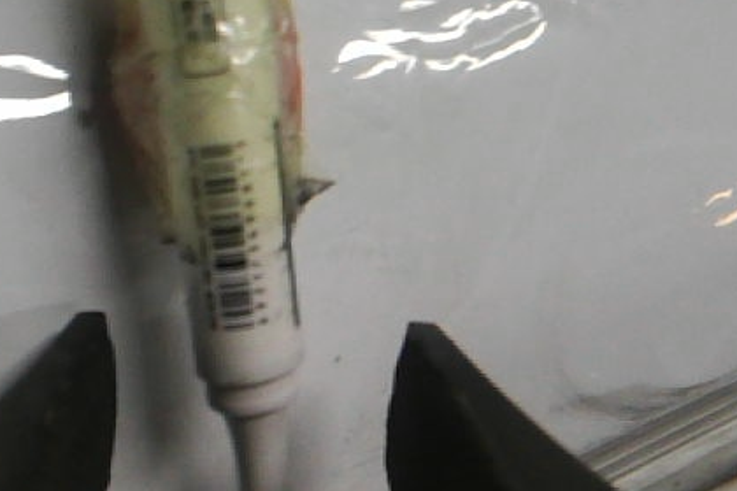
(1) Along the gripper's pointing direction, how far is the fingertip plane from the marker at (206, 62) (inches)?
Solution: 0.4
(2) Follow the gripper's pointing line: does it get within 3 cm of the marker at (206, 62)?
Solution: No
